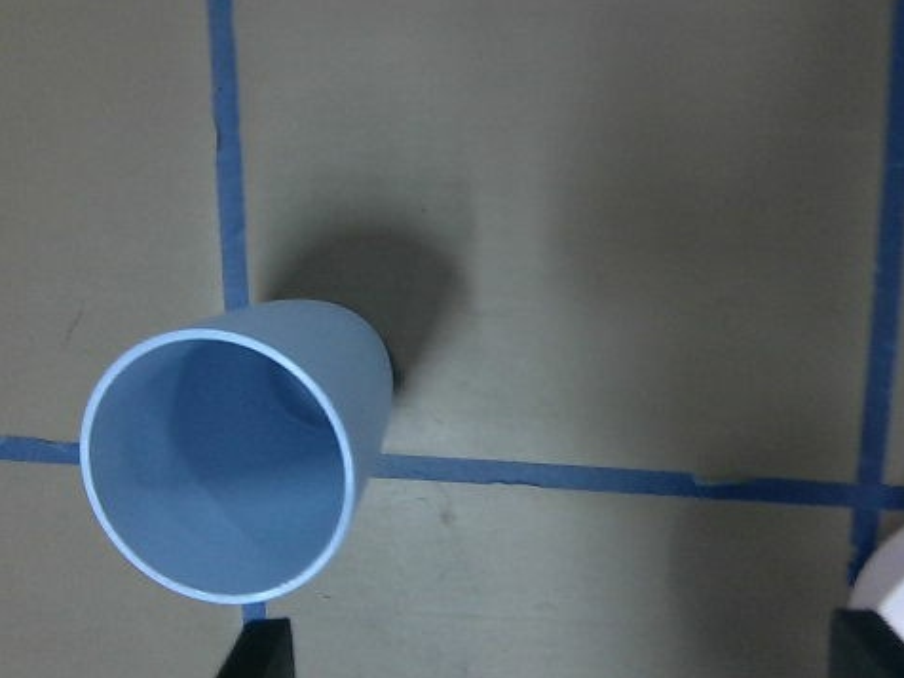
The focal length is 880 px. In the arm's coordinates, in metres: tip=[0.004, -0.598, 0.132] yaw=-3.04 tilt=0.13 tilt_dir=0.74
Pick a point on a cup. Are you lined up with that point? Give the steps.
Cup: pixel (226, 460)
Where the gripper would land: (570, 404)
Error right in the image ≈ -0.102 m
Error up in the image ≈ -0.004 m
Image right, in the arm's axes = (cos(yaw), sin(yaw)) = (cos(-3.04), sin(-3.04)) = (-0.995, -0.101)
Image up, in the arm's axes = (-sin(yaw), cos(yaw)) = (0.101, -0.995)
Move = error right × image right + error up × image up = -0.102 × (-0.995, -0.101) + (-0.004) × (0.101, -0.995) = (0.101, 0.014) m
Target = tip + move = (0.004, -0.598) + (0.101, 0.014) = (0.105, -0.584) m
Length of the move = √(0.101² + 0.014²) = 0.102 m
Lined up (within 0.02 m)? 0.102 ≥ 0.02, so no
